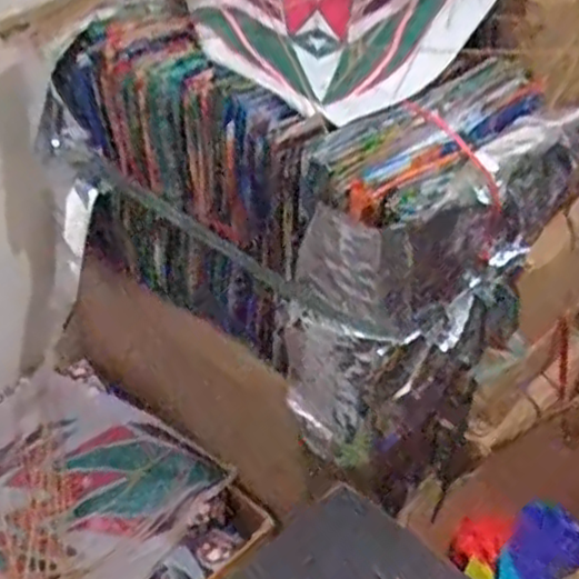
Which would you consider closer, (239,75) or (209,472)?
(239,75)

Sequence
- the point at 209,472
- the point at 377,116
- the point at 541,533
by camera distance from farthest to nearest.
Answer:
1. the point at 541,533
2. the point at 209,472
3. the point at 377,116

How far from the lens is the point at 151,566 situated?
1104 mm

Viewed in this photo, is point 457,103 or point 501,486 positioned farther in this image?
point 501,486

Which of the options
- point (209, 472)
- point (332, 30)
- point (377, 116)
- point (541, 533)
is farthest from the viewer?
point (541, 533)

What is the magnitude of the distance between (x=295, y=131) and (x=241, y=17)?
236 mm

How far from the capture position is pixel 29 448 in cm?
120.5

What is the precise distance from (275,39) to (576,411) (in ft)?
3.06

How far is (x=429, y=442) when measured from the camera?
121.2cm

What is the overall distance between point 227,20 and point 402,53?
22.0 cm

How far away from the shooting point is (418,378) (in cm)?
96.3

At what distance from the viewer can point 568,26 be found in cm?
101.9

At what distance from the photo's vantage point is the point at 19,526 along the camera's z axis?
3.680ft

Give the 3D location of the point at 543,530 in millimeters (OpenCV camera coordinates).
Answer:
(477, 452, 1423)

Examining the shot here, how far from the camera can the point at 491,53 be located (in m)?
0.96

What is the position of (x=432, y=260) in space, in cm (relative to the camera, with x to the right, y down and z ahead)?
(15.7, -3.1, 84.0)

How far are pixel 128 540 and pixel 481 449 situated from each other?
24.83 inches

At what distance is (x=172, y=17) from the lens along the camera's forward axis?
105.4 cm

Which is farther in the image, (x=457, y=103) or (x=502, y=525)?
(x=502, y=525)

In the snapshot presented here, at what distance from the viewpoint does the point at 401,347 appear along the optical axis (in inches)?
35.42

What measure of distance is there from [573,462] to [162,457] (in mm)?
790

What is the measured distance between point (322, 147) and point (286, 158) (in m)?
0.04

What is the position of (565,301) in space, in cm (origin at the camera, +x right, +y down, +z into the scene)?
(49.3, 2.2, 137.3)
